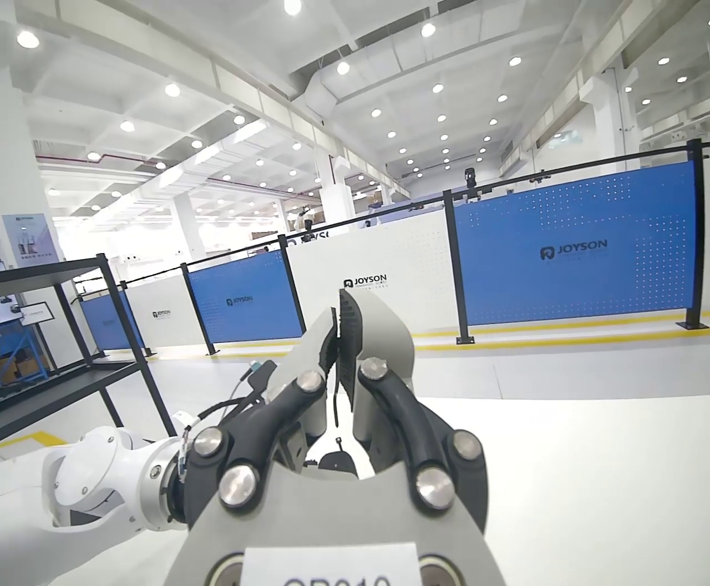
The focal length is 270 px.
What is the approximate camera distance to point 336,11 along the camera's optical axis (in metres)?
2.588

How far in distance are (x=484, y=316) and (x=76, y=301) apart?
444.0cm

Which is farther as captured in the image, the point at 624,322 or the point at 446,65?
the point at 446,65

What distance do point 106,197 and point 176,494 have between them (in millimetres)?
6787

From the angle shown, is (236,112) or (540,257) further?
(236,112)

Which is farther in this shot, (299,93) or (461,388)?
(299,93)

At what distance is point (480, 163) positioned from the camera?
6.704 metres

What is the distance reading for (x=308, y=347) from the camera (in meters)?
0.106

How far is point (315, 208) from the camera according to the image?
6661mm

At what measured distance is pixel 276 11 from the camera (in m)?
2.524

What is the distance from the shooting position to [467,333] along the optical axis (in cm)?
211.8

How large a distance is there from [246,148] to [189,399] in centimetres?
381.9

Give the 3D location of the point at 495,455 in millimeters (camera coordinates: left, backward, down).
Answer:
(-237, -406, 249)

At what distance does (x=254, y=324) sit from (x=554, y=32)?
5.471 meters

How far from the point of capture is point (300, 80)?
3813 mm

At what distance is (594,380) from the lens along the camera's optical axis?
1.419 m

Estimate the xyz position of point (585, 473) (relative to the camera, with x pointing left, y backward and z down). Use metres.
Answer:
(-0.332, -0.338, 0.241)

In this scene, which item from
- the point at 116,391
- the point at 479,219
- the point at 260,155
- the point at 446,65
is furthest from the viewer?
the point at 260,155

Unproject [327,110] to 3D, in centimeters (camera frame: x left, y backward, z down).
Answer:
(23.4, -421.9, -295.7)

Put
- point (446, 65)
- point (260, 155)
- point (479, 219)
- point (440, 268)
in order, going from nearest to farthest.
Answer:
point (479, 219), point (440, 268), point (446, 65), point (260, 155)

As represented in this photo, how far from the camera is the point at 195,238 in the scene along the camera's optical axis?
5461 millimetres

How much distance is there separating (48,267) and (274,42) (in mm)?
3620

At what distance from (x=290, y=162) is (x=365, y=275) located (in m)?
4.124
